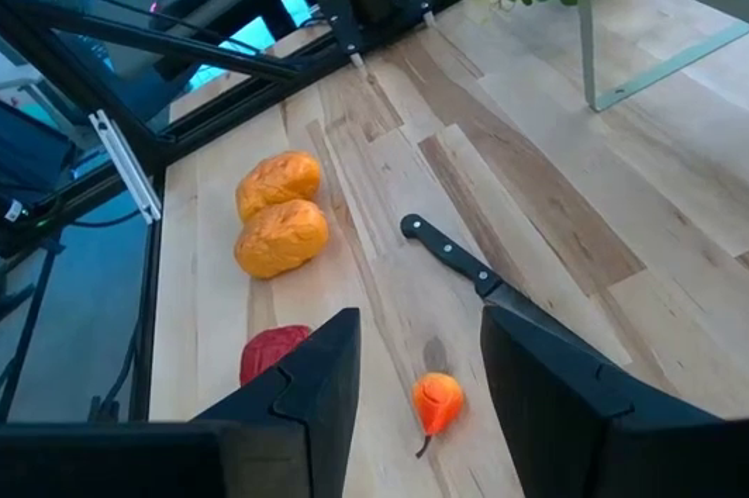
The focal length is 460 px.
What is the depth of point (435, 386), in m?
0.283
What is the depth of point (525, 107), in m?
0.431
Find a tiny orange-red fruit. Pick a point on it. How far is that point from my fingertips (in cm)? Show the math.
Where the fingertips would meet: pixel (429, 324), depth ~ 10.9 cm
Tiny orange-red fruit: pixel (438, 401), depth ~ 27.9 cm
Forward = object depth - fingertip depth = 27.9 - 10.9 = 17.0 cm
Right of the fingertips ~ 2.2 cm
Down from the fingertips ~ 7.7 cm
Straight-line distance = sqrt(forward**2 + right**2 + down**2) = sqrt(17.0**2 + 2.2**2 + 7.7**2) = 18.8 cm
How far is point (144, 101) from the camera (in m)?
0.798
